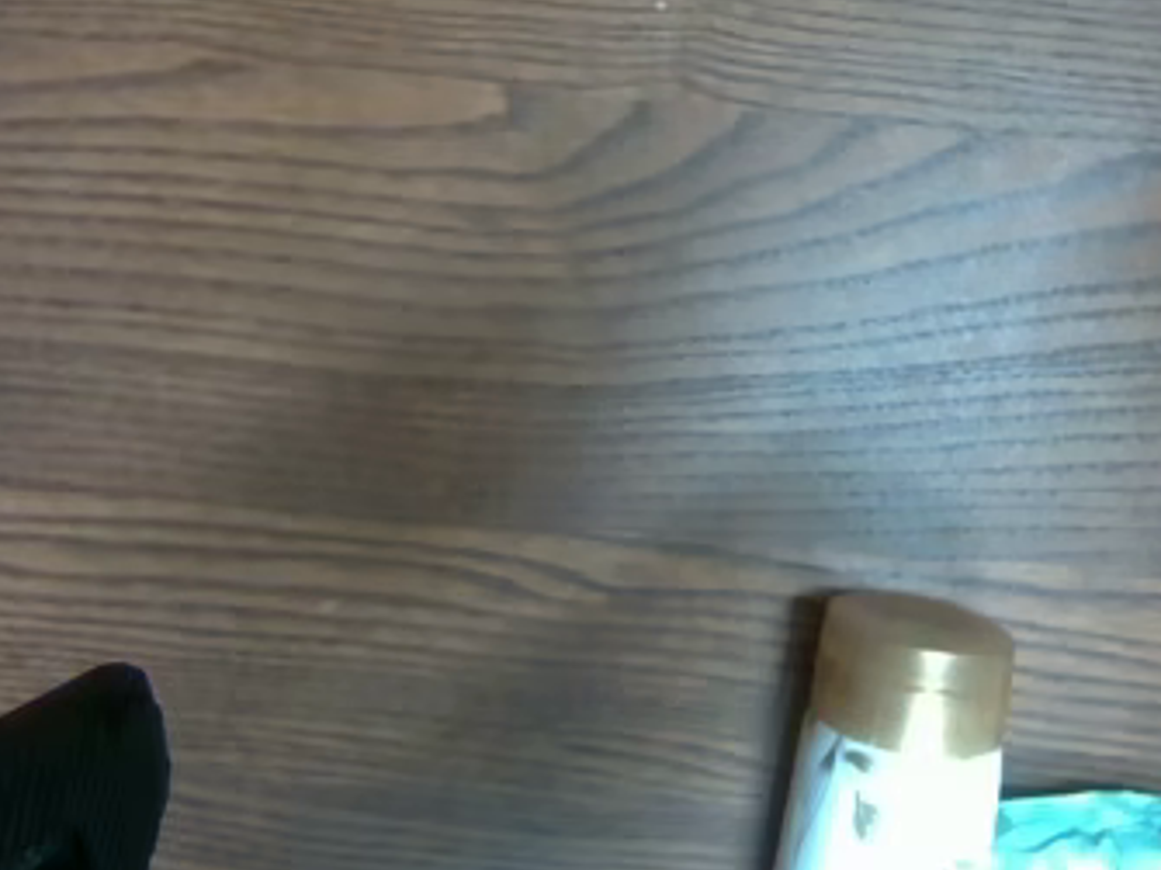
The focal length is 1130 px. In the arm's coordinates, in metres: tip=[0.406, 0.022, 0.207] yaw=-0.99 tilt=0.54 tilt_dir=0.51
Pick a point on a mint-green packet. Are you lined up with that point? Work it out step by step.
Mint-green packet: at (1124, 868)
Spot straight below the gripper: (699, 524)
Error right in the image: about 0.108 m
Error up in the image: about -0.083 m
Image right, in the arm's axes = (cos(yaw), sin(yaw)) = (cos(-0.99), sin(-0.99)) = (0.549, -0.836)
Image up, in the arm's axes = (-sin(yaw), cos(yaw)) = (0.836, 0.549)
Move = error right * image right + error up * image up = 0.108 * (0.549, -0.836) + (-0.083) * (0.836, 0.549) = (-0.010, -0.136) m
Target = tip + move = (0.406, 0.022) + (-0.010, -0.136) = (0.396, -0.114) m
Distance to move = sqrt((-0.010)^2 + (-0.136)^2) = 0.136 m
Lined up (within 0.02 m)? 0.136 >= 0.02, so no
